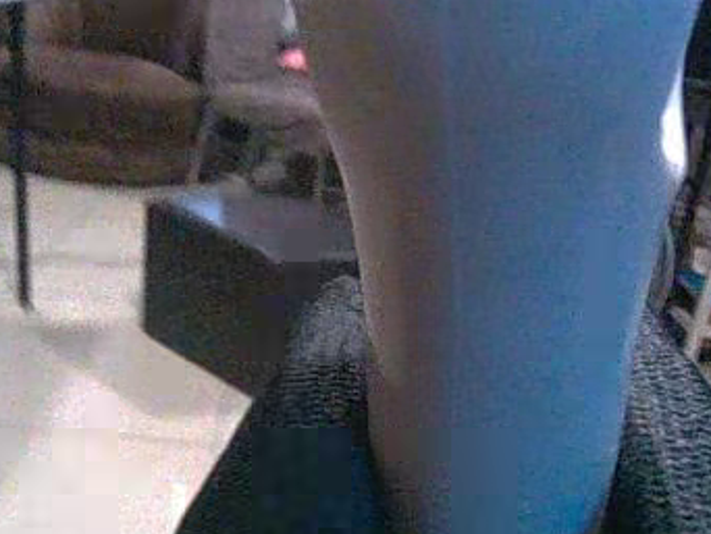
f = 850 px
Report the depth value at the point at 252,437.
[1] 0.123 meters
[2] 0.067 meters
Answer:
2
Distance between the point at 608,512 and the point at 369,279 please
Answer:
0.026 meters
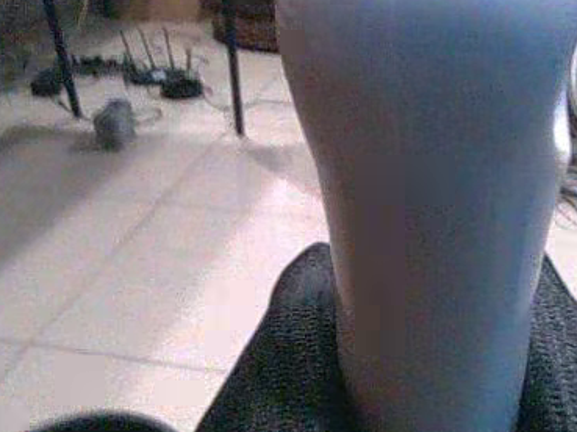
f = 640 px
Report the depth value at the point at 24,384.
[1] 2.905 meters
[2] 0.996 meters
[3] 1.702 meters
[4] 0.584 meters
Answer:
2
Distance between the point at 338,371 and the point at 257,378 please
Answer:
0.008 meters
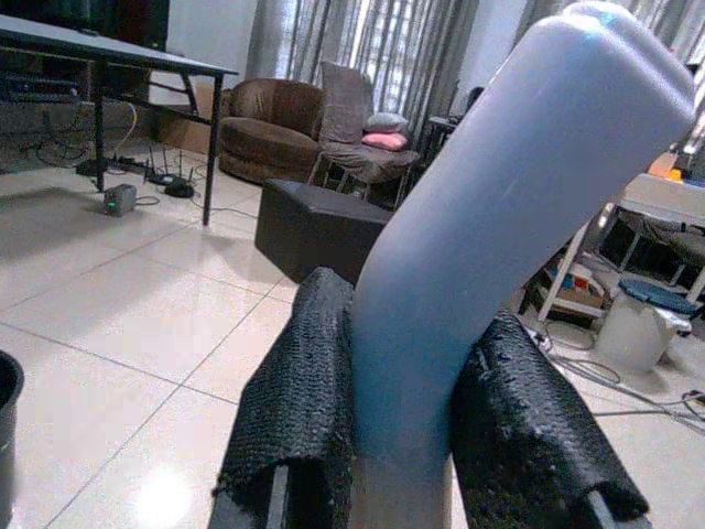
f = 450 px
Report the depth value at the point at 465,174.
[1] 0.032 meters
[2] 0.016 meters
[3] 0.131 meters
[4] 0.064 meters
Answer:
4
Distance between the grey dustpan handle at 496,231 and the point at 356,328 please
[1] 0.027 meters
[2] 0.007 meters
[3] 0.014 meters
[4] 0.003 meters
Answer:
1
